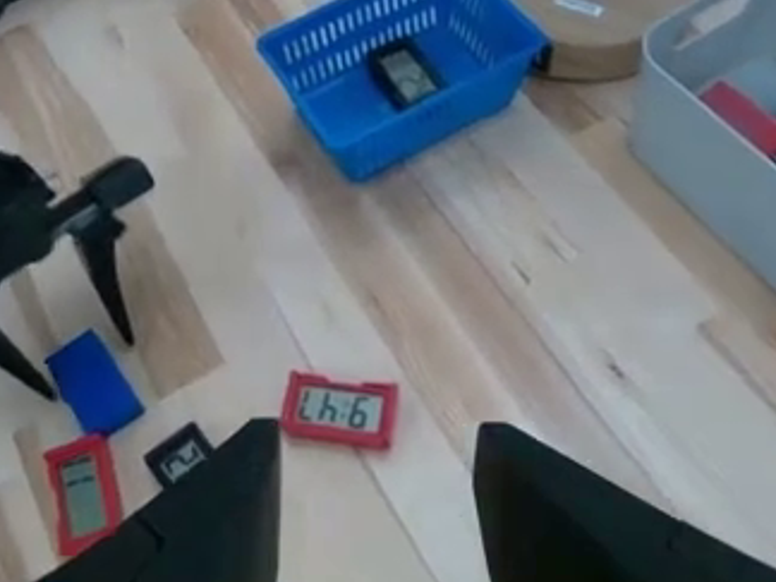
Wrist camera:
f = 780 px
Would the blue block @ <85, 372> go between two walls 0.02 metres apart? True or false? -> false
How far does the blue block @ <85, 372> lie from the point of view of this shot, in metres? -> 0.463 metres
